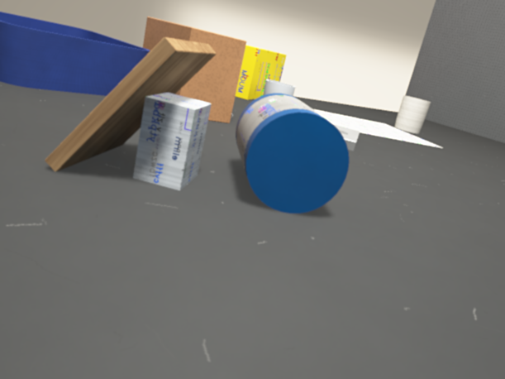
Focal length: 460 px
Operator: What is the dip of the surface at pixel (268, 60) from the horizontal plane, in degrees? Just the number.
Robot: 90
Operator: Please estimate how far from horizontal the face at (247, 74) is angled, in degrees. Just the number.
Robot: 89
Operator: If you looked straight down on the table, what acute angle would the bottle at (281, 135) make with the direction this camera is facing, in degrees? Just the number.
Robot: 10
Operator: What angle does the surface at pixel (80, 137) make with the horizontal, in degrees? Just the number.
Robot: 90
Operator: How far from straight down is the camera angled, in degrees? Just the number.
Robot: 73
